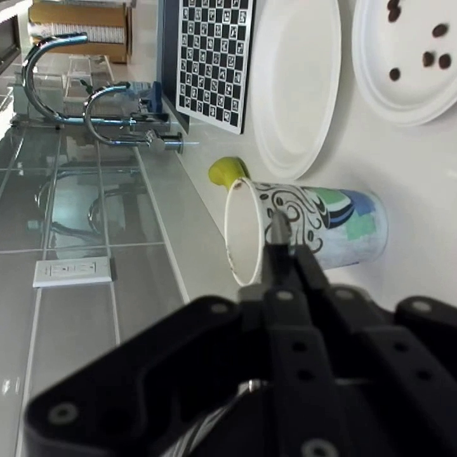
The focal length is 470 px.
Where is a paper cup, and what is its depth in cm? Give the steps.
Pixel: (337, 216)
Opposite edges: (224, 235), (381, 204)
Span in the image = sqrt((381 - 224)^2 + (235 - 204)^2) = 160 px
Physical span: about 13.2 cm
Distance = focal length * physical span / span in the image = 470 * 13.2 / 160 = 38.8 cm
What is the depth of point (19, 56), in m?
2.25
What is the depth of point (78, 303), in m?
0.66
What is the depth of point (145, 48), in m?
1.75
